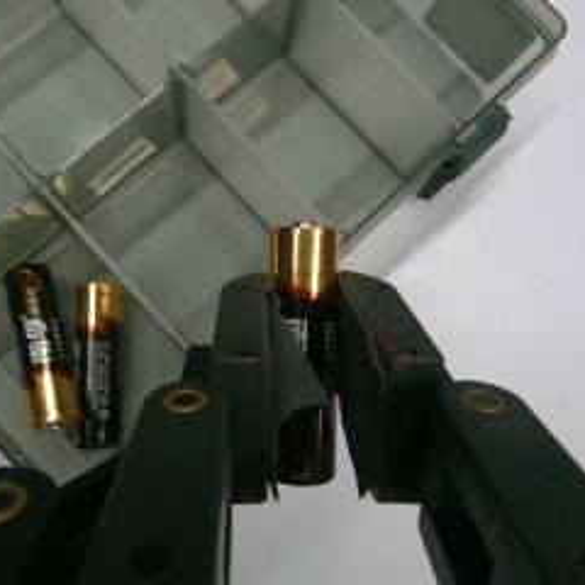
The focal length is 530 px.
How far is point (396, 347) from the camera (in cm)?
6.9
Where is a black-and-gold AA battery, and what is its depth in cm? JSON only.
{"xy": [303, 244], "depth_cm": 8.9}
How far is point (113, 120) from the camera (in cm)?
17.9
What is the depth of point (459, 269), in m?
0.184
